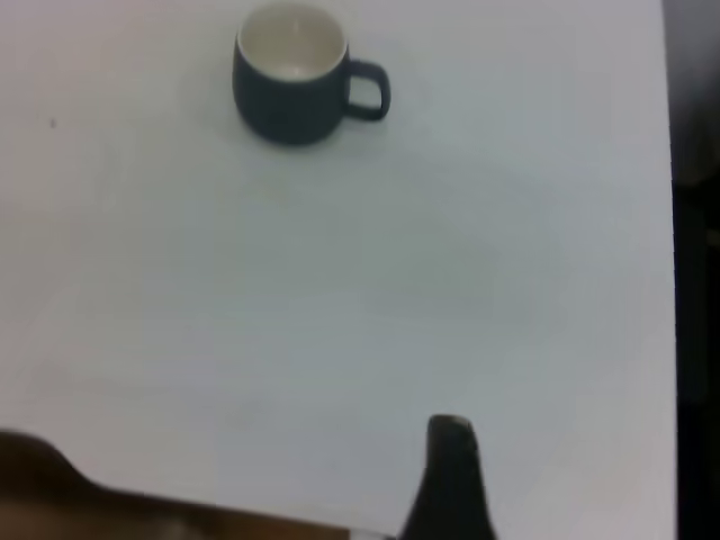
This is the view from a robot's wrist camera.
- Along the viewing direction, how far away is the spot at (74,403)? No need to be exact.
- 47 cm
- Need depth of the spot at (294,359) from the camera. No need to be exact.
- 49 cm
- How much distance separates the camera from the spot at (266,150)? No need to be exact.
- 56 cm
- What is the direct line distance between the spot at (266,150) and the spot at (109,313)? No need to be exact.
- 18 cm
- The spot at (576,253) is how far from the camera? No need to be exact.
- 55 cm
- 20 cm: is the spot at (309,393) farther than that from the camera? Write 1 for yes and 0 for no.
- 1
